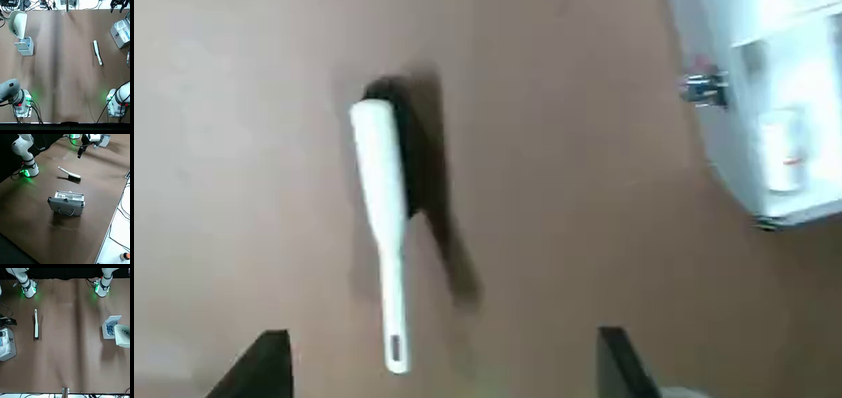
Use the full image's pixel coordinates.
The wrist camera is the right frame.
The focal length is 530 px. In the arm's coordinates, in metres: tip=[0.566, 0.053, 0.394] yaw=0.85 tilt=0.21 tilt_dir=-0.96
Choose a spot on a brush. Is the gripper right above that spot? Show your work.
Brush: at (382, 215)
Where the gripper would land: (490, 79)
Gap right in the image ≈ -0.104 m
Gap up in the image ≈ -0.126 m
Image right, in the arm's axes = (cos(yaw), sin(yaw)) = (cos(0.85), sin(0.85)) = (0.660, 0.751)
Image up, in the arm's axes = (-sin(yaw), cos(yaw)) = (-0.751, 0.660)
Move = gap right × image right + gap up × image up = -0.104 × (0.660, 0.751) + (-0.126) × (-0.751, 0.660) = (0.026, -0.161) m
Target = tip + move = (0.566, 0.053) + (0.026, -0.161) = (0.592, -0.108) m
Distance to move = √(0.026² + (-0.161)²) = 0.163 m
Lined up (within 0.02 m)? 0.163 ≥ 0.02, so no
